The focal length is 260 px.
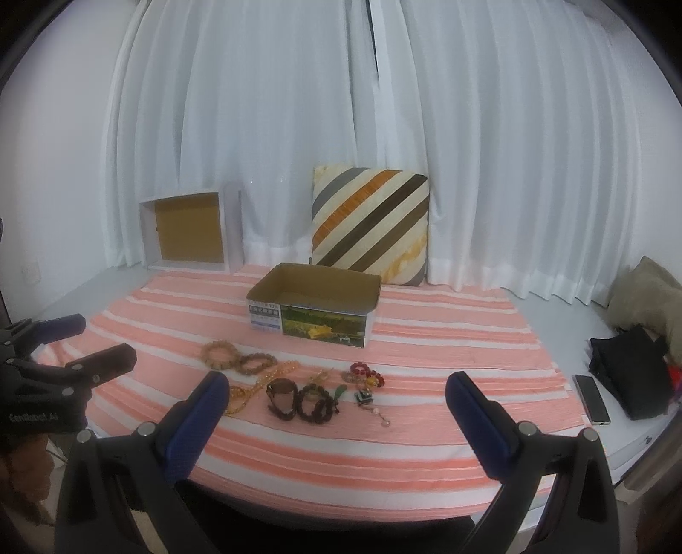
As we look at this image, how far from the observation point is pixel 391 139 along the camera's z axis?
759 millimetres

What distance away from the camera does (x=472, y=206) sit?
0.710 metres

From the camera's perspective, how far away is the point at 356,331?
20.95 inches

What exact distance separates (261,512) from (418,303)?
2.151 ft

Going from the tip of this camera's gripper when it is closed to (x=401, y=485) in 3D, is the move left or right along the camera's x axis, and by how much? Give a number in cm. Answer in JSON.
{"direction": "right", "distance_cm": 8.4}

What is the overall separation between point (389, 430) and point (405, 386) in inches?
4.25

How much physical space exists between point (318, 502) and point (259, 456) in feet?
0.349

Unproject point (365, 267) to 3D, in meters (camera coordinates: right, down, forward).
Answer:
(0.094, -0.085, 0.834)

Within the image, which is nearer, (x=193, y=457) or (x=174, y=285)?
(x=193, y=457)

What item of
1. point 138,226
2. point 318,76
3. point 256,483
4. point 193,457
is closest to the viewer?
point 193,457

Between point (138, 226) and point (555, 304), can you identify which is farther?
point (138, 226)

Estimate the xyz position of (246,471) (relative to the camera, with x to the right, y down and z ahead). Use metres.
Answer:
(-0.121, 0.239, 0.277)

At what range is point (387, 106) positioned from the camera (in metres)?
0.692

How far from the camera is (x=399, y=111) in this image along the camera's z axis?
694mm

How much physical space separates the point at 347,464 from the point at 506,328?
577mm

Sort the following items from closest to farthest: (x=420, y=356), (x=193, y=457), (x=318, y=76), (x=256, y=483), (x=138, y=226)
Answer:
(x=193, y=457) < (x=256, y=483) < (x=420, y=356) < (x=318, y=76) < (x=138, y=226)

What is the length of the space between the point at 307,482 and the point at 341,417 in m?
0.127

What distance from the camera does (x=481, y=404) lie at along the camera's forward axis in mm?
78

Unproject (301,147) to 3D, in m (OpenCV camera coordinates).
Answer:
(-0.114, -0.487, 0.769)

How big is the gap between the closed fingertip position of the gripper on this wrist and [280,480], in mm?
262

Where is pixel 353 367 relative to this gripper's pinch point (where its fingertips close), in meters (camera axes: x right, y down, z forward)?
(0.031, 0.105, 0.357)

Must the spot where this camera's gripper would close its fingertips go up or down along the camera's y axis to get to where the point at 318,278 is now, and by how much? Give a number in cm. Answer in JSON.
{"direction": "up", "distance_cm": 7.9}

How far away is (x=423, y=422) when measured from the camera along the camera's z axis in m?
0.369

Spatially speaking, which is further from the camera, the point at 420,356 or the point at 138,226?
the point at 138,226

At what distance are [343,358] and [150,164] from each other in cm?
109.3

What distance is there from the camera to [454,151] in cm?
67.9

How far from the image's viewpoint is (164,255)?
1008 mm
